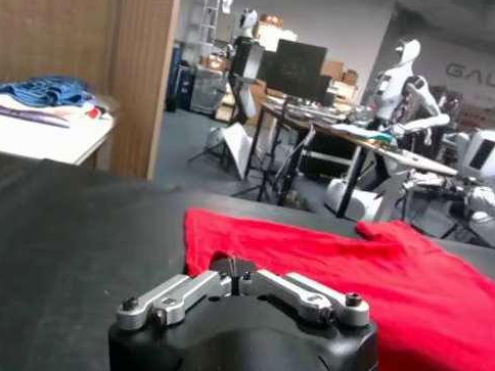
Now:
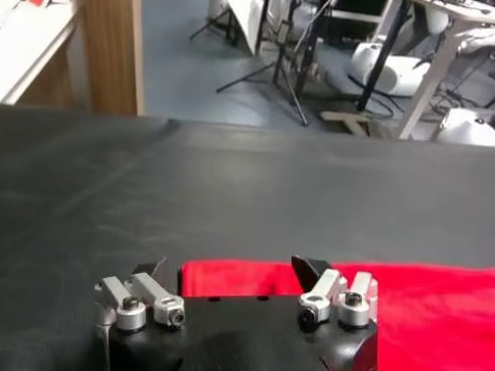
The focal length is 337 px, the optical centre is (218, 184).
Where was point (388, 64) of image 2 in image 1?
[355, 196]
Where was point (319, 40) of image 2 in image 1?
[300, 174]
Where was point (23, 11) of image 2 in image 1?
[84, 120]
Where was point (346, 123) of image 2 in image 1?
hidden
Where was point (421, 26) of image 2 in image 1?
[381, 169]
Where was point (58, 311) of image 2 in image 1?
[112, 249]
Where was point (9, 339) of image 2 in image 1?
[89, 254]
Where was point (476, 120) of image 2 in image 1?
hidden
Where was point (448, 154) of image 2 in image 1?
[352, 227]
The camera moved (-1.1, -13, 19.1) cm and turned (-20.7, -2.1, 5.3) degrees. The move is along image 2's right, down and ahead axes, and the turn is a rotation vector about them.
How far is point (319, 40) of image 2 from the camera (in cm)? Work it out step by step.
Same point in image 1: (300, 174)
Lens distortion: small
With the camera's turn undone = (300, 174) rotated by (20.7, 2.1, -5.3) degrees = (314, 35)
Parallax in x = 314 - 319 = -5 px, too small to triangulate
Depth by eye ≈ 333.8 cm
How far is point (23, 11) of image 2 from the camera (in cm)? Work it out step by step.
Same point in image 1: (84, 120)
Lens distortion: small
With the camera's turn undone = (84, 120) rotated by (20.7, 2.1, -5.3) degrees = (68, -5)
Parallax in x = 68 - 23 = 45 px
Pixels from centre = 68 - 218 = -150 px
Depth = (focal length · move right - pixels from centre · move ahead) / parallax = (337 · (-1.1) - (-150) · 19.1) / 45 = (-370.7 - (-2865)) / 45 = 2494.3 / 45 = 55.4 cm
